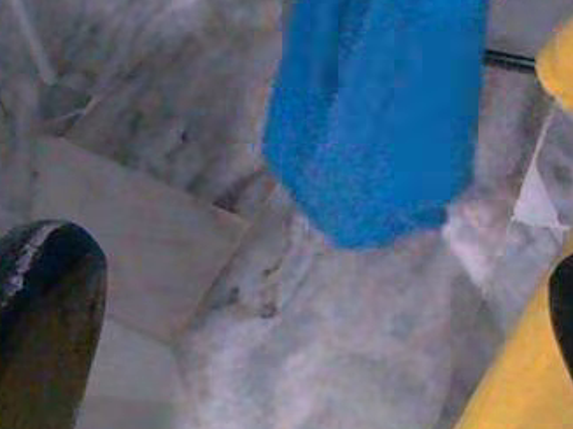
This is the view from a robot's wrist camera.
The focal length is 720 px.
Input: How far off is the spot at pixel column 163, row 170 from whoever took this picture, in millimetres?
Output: 940 millimetres
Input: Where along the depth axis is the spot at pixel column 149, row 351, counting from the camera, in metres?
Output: 0.79 metres
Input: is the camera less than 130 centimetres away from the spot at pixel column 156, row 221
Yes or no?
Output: yes
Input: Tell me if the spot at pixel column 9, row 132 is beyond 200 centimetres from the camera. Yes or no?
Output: no
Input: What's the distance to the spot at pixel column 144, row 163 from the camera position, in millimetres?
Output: 944 millimetres
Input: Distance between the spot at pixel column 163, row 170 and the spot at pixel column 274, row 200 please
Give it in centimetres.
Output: 15 centimetres
